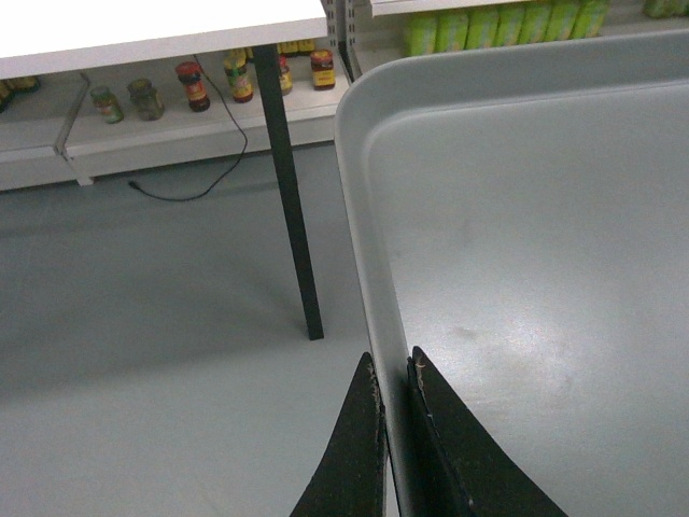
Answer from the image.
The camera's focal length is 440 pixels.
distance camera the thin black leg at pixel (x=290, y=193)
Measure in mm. 857 millimetres
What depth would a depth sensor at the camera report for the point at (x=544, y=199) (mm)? 129 millimetres
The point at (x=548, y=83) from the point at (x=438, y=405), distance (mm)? 122 millimetres
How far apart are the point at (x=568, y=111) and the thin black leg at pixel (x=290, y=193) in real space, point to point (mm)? 743 millimetres
